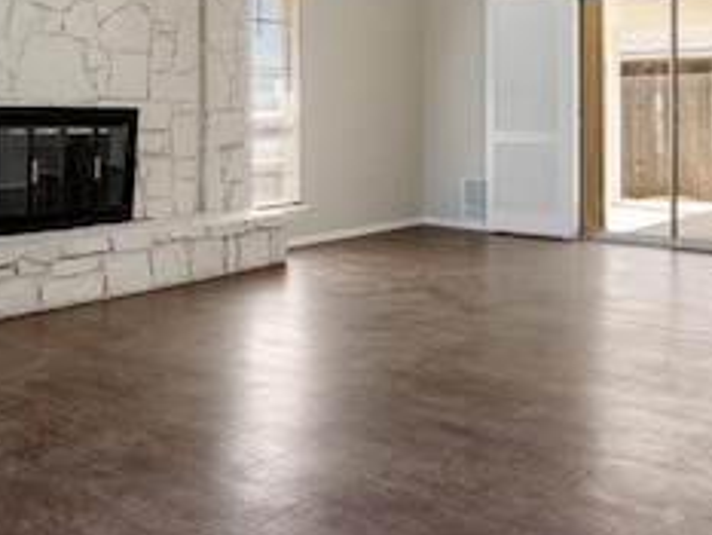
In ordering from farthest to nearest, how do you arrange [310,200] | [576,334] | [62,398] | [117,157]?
[310,200] > [117,157] > [576,334] > [62,398]

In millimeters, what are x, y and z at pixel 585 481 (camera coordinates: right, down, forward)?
(699, 646, 3086)

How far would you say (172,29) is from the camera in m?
6.28

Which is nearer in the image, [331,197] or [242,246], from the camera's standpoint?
[242,246]

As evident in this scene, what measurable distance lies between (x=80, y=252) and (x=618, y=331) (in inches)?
122

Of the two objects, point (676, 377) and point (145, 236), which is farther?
point (145, 236)

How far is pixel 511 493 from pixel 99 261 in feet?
11.1

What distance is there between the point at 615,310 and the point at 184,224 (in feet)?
9.36

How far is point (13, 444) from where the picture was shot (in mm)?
3200

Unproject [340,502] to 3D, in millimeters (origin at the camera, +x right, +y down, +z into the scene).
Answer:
(-66, 685, 2852)

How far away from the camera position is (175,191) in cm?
650

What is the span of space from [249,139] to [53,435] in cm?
413

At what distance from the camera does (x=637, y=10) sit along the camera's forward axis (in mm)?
9509

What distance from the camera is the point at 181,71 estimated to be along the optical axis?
640 centimetres

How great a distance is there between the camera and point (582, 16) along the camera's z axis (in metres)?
8.09

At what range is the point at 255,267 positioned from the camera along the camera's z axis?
22.0 ft

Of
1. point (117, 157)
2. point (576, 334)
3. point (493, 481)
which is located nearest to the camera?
point (493, 481)

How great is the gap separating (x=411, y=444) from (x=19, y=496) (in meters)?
1.34

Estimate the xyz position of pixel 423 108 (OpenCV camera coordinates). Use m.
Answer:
(0.65, -1.64, 9.05)

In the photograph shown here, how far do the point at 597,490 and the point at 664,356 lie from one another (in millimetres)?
1748

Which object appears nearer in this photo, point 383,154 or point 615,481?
point 615,481

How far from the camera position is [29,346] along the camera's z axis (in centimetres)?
446

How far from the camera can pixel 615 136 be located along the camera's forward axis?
33.1 ft
